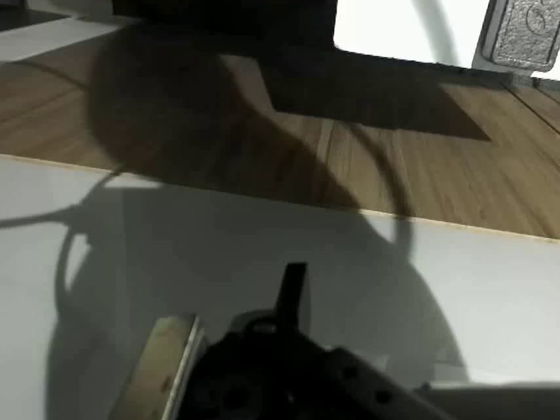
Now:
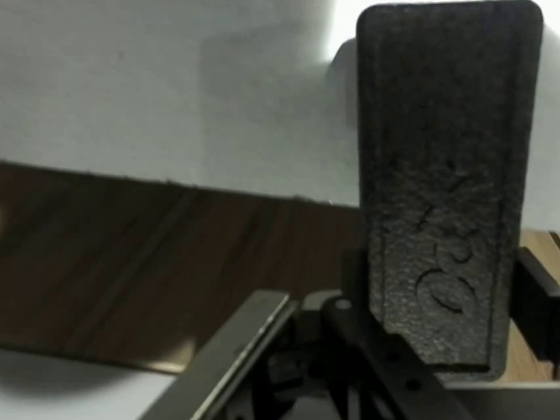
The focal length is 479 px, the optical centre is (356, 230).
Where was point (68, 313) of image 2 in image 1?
[296, 186]
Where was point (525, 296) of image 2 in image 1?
on the gripper
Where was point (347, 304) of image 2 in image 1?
on the gripper
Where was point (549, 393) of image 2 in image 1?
on the gripper
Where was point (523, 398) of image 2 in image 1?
on the gripper
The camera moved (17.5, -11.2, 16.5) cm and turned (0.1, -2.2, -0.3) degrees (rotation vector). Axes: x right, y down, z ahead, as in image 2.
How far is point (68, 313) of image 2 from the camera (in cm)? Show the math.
In image 1: (296, 186)
Lens distortion: small
Corrected for the turn = (296, 186) rotated by (-0.1, 2.2, 0.3) degrees = (315, 187)
Parallax in x = 315 - 68 = 247 px
Pixels from centre = 315 - 356 = -41 px
Depth = (focal length * move right - pixels from centre * move ahead) / parallax = (479 * 17.5 - (-41) * 16.5) / 247 = (8382.5 - (-676.5)) / 247 = 9059 / 247 = 36.7 cm
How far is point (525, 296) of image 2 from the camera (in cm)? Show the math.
In image 1: it moves with the camera, so can't triangulate
Depth: about 14.9 cm
